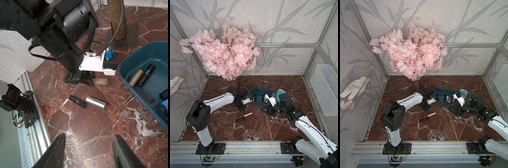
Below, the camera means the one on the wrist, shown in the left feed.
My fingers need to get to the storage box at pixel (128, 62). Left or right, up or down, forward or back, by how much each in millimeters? The move is 131 mm to the right, 10 mm up and 248 mm forward.
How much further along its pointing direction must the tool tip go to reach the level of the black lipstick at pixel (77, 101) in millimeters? 229 mm.
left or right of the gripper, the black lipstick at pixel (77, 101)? Left, that's it.
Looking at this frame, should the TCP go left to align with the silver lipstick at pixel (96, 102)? No.
